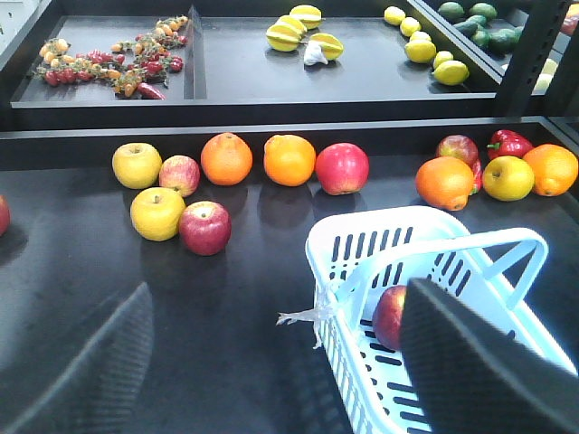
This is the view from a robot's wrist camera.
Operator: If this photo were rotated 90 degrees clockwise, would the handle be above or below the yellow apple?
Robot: Below.
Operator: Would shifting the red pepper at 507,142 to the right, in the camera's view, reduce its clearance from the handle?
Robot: No.
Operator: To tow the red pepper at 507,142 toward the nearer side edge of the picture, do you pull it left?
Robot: No.
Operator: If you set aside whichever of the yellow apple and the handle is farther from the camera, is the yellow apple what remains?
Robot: No.
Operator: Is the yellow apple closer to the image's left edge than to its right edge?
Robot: Yes.
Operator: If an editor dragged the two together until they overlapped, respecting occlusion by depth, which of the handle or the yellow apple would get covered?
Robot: The yellow apple.
